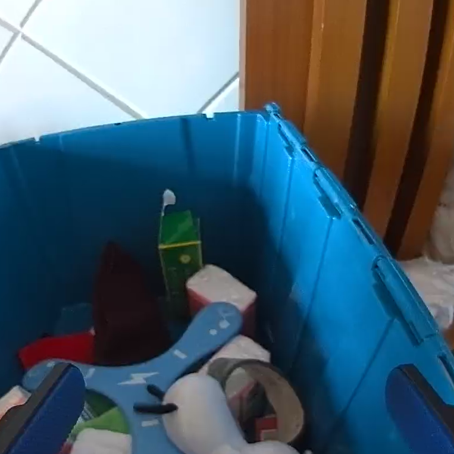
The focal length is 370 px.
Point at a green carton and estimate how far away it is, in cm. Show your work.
Position in the image: (179, 258)
Endpoints: (160, 263), (202, 258)
Size in the image = sqrt((202 - 160)**2 + (263 - 258)**2) = 42 px
Physical size ~ 5.3 cm
Distance from the camera = focal length * physical size / size in the image = 370 * 5.3 / 42 = 46.7 cm
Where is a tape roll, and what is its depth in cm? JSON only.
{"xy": [273, 389], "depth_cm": 33.5}
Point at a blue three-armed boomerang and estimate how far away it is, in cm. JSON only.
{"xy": [160, 389], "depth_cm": 29.8}
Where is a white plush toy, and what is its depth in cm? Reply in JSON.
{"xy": [231, 425], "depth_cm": 26.6}
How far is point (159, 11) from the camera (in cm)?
56.2
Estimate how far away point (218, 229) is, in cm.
52.0
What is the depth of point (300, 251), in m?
0.332
